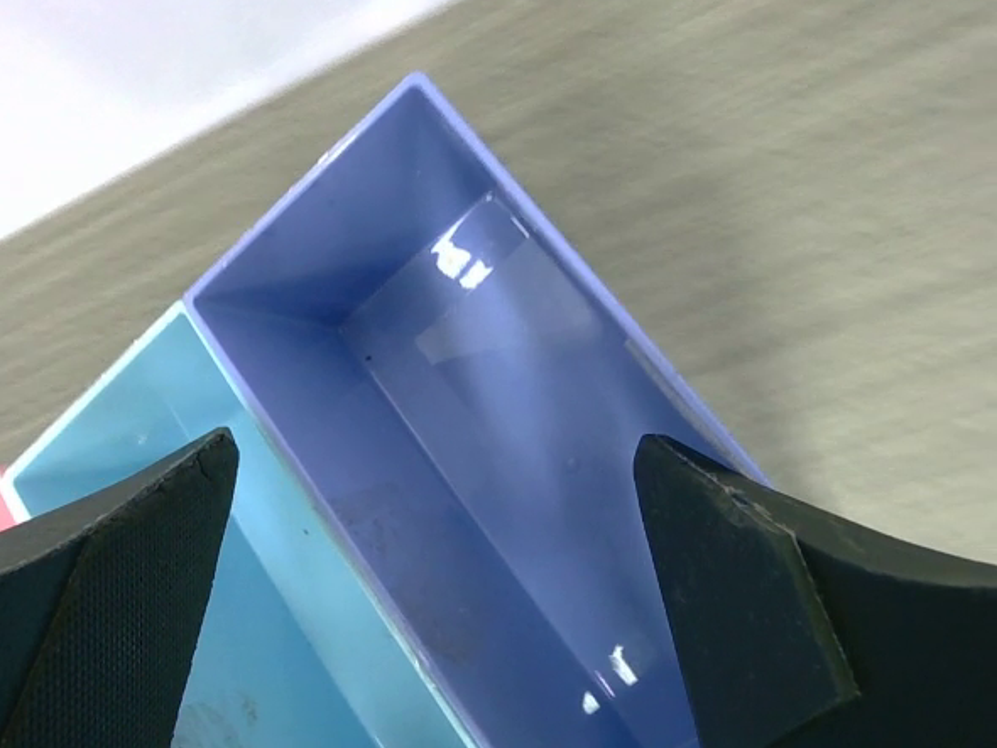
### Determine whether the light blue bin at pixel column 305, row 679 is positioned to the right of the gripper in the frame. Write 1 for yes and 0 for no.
0

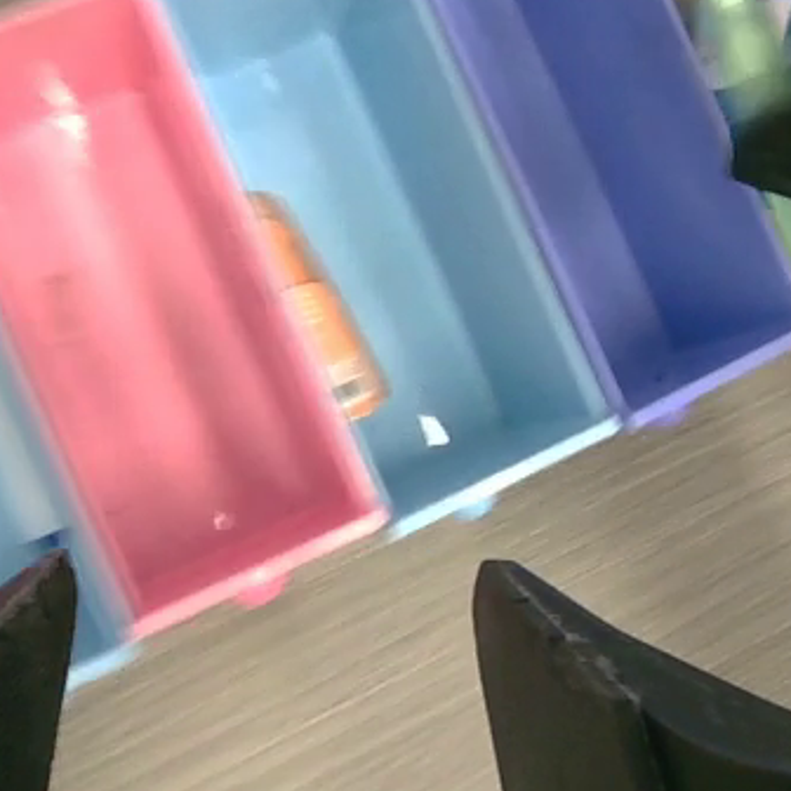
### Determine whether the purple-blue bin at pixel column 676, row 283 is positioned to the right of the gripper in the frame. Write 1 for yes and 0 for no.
1

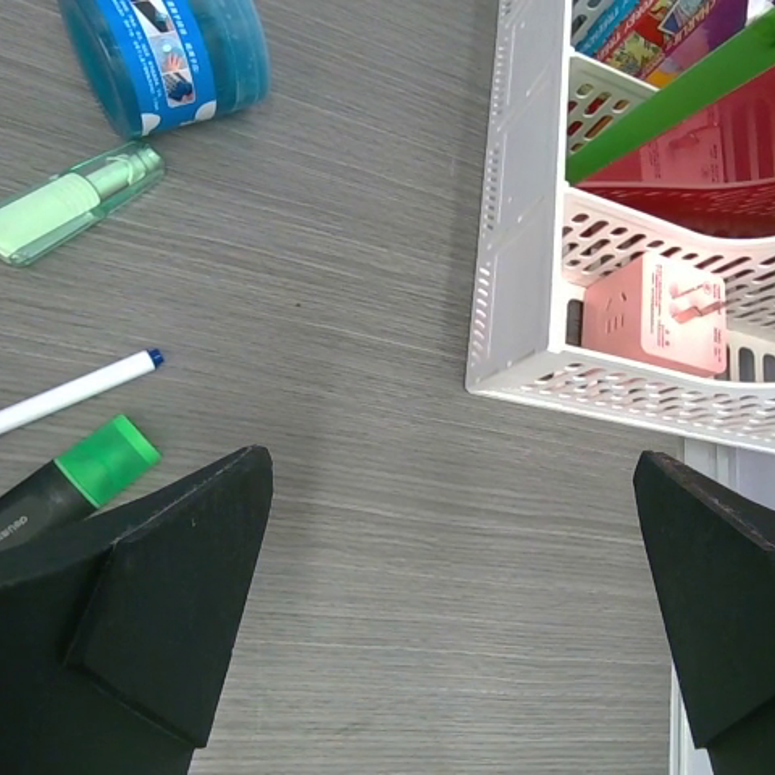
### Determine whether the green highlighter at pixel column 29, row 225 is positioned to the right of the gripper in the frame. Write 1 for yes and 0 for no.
0

